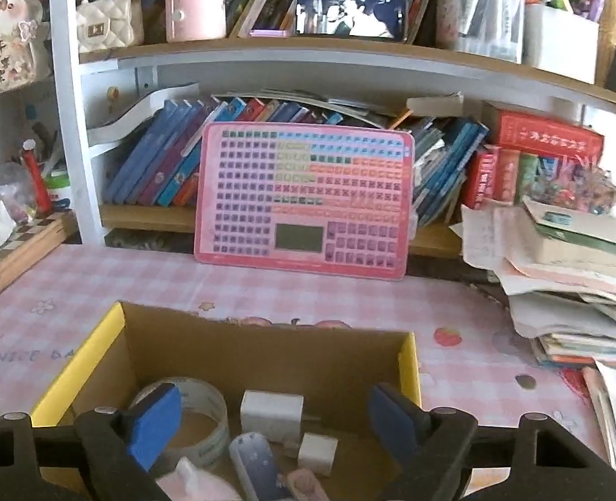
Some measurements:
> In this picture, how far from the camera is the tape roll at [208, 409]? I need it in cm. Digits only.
34.8
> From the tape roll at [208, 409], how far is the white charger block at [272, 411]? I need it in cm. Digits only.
7.1
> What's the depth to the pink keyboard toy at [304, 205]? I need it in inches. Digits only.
23.7
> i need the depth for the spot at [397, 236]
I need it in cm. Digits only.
59.2
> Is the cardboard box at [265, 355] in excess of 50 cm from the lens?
no
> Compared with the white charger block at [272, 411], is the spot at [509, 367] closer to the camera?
no
